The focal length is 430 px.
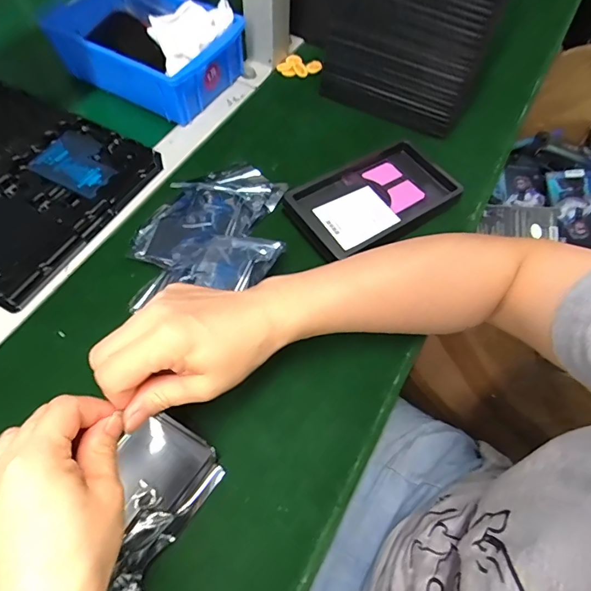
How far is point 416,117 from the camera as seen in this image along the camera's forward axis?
48.3 centimetres

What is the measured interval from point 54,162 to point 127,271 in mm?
170

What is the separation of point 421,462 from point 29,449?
0.45 m

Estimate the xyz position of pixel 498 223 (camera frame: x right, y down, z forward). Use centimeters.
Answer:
(34.1, -12.2, 72.5)

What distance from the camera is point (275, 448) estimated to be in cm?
31.8

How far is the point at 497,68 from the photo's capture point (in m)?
0.56

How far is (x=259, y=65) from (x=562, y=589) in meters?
0.58

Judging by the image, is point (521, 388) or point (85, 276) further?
point (521, 388)

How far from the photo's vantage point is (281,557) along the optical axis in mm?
286

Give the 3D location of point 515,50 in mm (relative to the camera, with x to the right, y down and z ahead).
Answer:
(275, -305, 537)

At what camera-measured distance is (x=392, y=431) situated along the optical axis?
578 millimetres

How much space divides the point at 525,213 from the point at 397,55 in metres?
0.40

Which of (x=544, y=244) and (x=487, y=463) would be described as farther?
(x=487, y=463)

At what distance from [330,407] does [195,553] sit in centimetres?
13.4

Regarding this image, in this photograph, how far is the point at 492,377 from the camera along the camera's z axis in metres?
0.55

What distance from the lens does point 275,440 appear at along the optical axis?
0.32m

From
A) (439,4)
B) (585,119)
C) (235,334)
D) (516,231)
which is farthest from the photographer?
(585,119)

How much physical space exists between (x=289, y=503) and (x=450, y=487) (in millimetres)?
247

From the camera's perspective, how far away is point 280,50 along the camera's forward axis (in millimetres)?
553

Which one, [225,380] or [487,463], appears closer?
[225,380]

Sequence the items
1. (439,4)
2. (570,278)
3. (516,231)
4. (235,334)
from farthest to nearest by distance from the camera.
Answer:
1. (516,231)
2. (439,4)
3. (570,278)
4. (235,334)

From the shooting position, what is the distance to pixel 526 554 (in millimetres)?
244

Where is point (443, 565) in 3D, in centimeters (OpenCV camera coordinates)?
(11.8, 21.6, 34.5)
